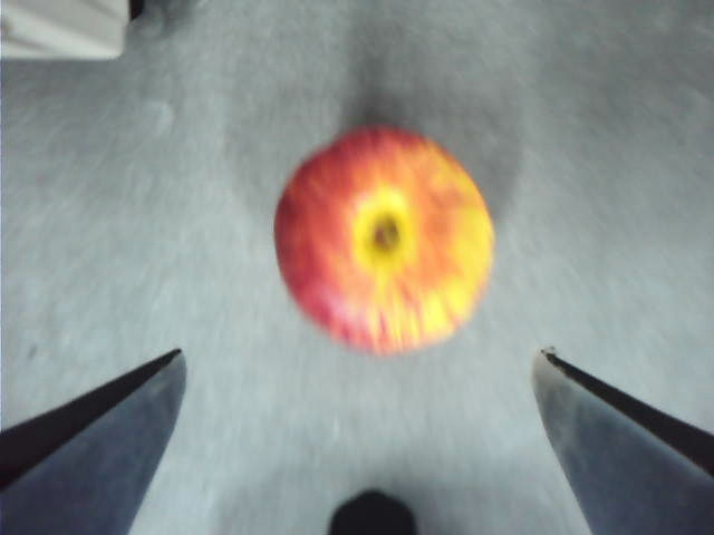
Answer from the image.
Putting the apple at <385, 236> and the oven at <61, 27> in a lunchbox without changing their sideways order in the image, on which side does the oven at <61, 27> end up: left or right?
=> Left
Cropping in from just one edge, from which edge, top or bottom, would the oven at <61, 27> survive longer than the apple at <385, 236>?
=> Bottom
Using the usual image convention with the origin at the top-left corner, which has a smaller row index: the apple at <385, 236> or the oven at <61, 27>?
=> The oven
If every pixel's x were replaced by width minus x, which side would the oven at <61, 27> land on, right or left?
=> Right
